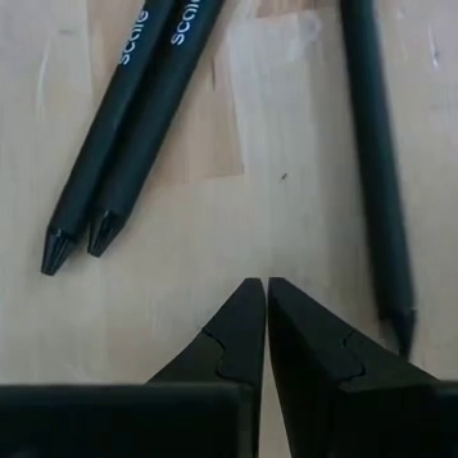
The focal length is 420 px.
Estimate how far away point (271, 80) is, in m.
0.123
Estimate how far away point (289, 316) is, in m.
0.081
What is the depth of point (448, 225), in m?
0.110
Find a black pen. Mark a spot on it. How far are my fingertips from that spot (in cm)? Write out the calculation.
Where the fingertips would meet: pixel (273, 299), depth ≈ 10.9 cm
Black pen: pixel (167, 82), depth ≈ 11.8 cm
Ahead = object depth − fingertip depth = 11.8 − 10.9 = 0.9 cm
Right of the fingertips ≈ -2.9 cm
Down from the fingertips ≈ -6.0 cm
Total distance = √(ahead² + right² + down²) = √(0.9² + (-2.9)² + (-6.0)²) = 6.7 cm
